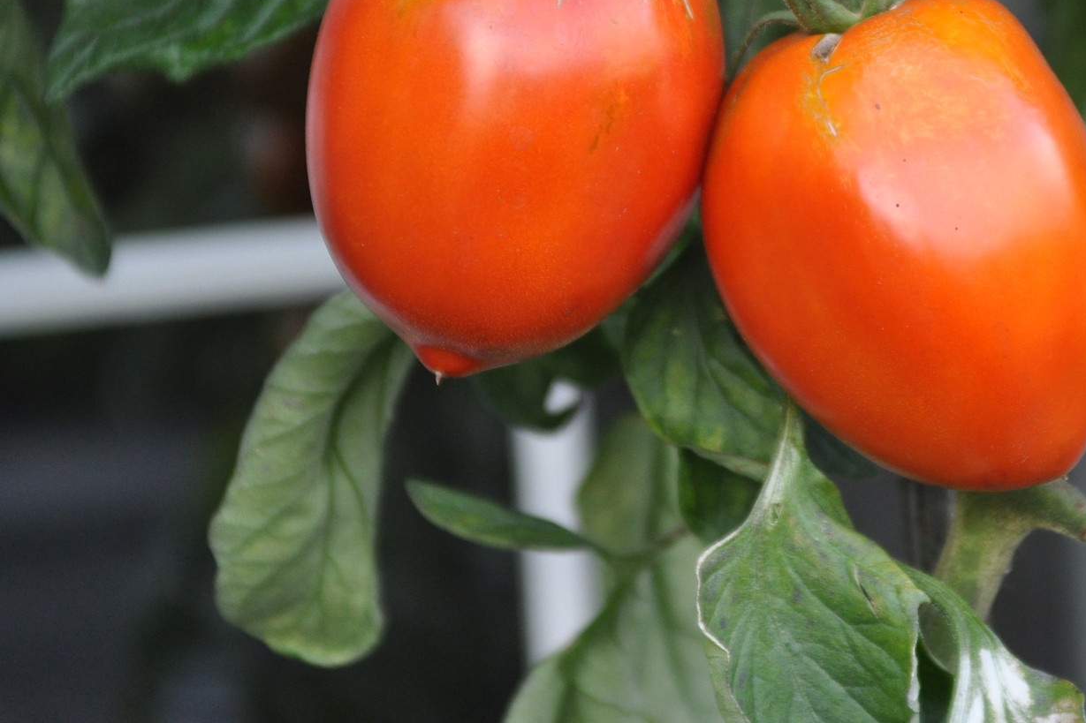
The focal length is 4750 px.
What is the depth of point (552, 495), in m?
1.763
